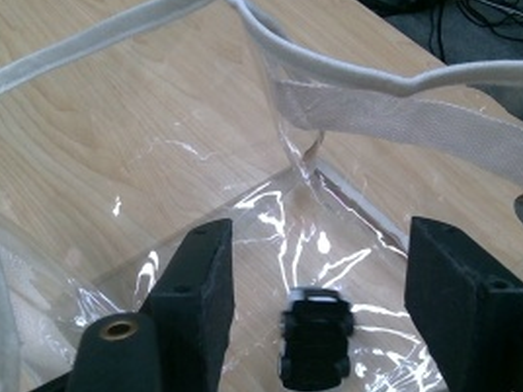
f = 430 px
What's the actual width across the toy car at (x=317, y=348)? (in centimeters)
3.7 cm

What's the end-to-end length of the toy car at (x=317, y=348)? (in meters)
0.061 m

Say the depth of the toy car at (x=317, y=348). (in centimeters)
24.1 cm

